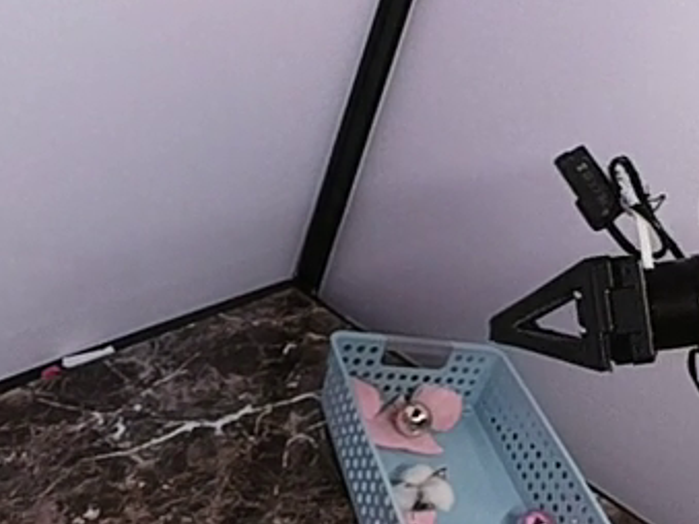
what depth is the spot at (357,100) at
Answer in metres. Approximately 0.904m.
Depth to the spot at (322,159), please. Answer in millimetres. 932mm, roughly.
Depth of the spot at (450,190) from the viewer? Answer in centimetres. Roughly 87.9cm.
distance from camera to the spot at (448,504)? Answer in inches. Depth: 24.5in.
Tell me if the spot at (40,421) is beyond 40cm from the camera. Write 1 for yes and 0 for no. 1
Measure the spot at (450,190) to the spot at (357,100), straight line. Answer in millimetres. About 169mm, straight-line.
